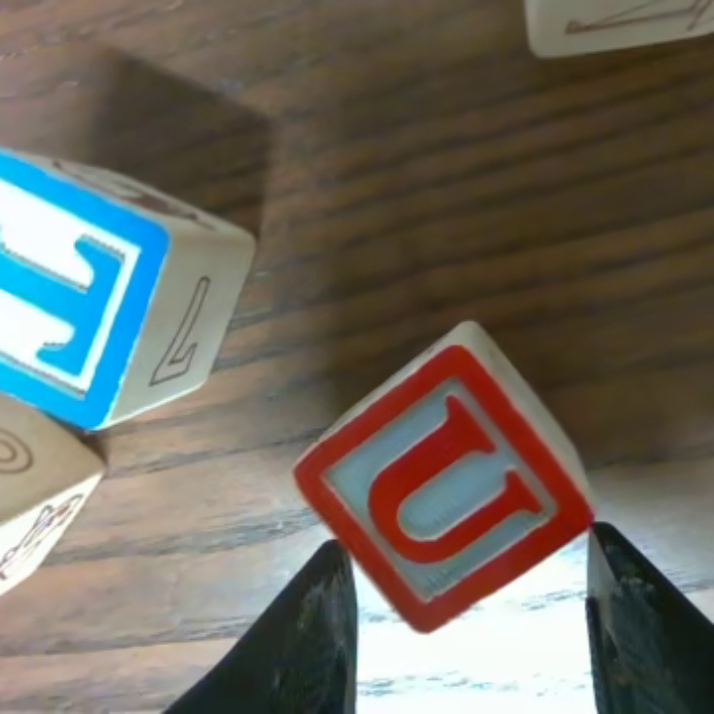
Were the block at x=86, y=278 and the cube at x=443, y=476 swapped, would the camera then see the block at x=86, y=278 to the left or right of the cube at x=443, y=476?
Answer: right
Drawing a vertical line through the block at x=86, y=278, how many of the cube at x=443, y=476 and the block at x=86, y=278 lie strictly to its right in the picture: none or one?
Answer: one
If the screen darkens row by row starting at the bottom, which of the cube at x=443, y=476 or the block at x=86, y=278 goes dark first?
Answer: the cube
If a gradient fades the image to black at its top edge, which of the block at x=86, y=278 or the cube at x=443, y=476 would be dimmed more?
Answer: the block
